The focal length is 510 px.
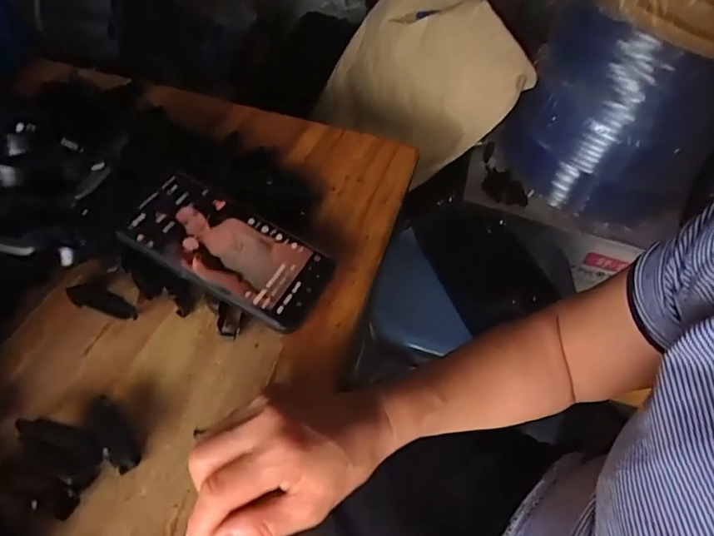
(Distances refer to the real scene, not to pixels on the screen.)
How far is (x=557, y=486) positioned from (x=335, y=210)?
0.997 ft

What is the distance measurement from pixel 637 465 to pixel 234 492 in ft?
0.650

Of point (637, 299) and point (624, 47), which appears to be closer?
point (637, 299)

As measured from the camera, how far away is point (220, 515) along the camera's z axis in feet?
0.867

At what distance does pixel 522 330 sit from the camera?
1.286 feet

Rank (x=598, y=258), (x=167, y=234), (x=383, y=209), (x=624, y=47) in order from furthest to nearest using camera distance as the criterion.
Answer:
1. (x=598, y=258)
2. (x=624, y=47)
3. (x=383, y=209)
4. (x=167, y=234)

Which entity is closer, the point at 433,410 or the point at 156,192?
the point at 433,410

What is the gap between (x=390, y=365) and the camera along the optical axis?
68.8 centimetres

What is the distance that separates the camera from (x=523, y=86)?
80.1cm

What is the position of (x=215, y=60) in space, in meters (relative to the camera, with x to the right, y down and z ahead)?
(-0.346, -0.506, 1.245)

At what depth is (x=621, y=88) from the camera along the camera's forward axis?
0.748 meters

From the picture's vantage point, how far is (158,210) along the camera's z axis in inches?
15.97

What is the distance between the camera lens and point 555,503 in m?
0.385

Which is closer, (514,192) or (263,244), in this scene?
(263,244)

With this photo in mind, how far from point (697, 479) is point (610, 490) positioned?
0.047 m

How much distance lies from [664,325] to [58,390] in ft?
1.262

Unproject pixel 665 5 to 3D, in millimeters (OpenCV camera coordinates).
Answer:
(404, -344, 668)

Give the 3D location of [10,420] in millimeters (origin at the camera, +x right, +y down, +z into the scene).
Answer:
(-221, 97, 325)

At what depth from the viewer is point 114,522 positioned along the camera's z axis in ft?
0.948

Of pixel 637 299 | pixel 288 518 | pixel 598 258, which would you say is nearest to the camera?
pixel 288 518

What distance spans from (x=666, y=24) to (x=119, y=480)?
2.593 feet

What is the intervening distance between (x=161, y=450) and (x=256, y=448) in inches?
3.39

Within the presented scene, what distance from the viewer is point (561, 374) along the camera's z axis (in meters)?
0.378
